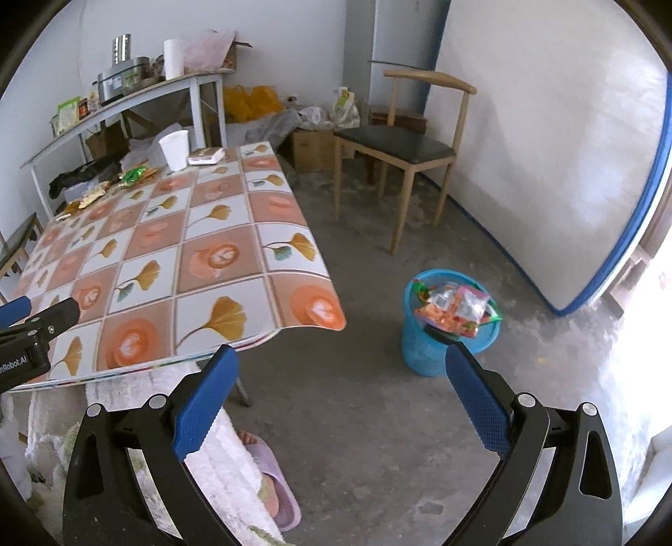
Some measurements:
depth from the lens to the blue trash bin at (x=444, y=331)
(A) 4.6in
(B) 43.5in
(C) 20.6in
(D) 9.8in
C
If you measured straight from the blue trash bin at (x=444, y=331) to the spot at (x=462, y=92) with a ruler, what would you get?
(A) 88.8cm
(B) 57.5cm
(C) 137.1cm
C
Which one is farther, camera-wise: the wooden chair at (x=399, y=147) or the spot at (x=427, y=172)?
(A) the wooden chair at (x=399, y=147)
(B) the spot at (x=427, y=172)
B
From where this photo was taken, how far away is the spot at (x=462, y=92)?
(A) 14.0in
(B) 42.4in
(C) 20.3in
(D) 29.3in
B
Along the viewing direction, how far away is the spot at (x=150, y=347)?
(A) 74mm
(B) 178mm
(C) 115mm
B
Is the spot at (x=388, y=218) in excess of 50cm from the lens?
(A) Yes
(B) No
A
